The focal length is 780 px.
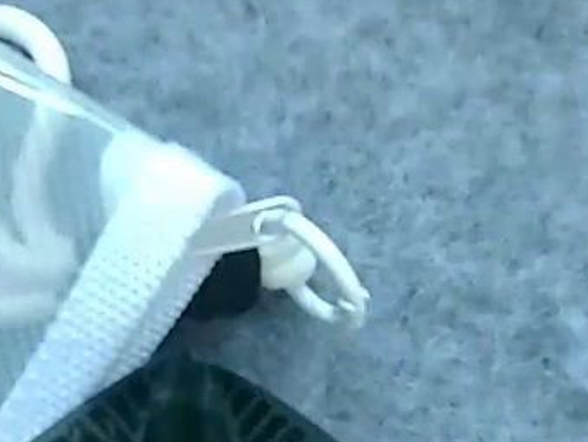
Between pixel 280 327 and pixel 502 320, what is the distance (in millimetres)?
39

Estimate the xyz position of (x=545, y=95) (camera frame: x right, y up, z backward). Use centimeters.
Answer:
(4.5, 2.3, -14.4)

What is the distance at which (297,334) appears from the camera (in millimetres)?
137

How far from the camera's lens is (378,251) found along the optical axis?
0.139 meters

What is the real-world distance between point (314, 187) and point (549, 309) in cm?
4.6

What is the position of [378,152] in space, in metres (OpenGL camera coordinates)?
(0.015, 0.012, -0.142)

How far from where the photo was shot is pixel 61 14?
0.142 m

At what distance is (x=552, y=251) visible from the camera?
0.140m

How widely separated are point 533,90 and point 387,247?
0.039 meters

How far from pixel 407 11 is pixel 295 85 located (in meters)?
0.025

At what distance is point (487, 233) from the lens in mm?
140

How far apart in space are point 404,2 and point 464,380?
6.9cm

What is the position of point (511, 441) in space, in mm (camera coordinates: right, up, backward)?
(37, -38, -135)

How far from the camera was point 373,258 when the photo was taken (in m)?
0.139

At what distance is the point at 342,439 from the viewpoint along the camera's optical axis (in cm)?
13.4

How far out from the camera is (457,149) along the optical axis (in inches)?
5.59

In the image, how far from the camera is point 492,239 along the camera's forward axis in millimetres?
140

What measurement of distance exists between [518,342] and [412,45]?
0.056m
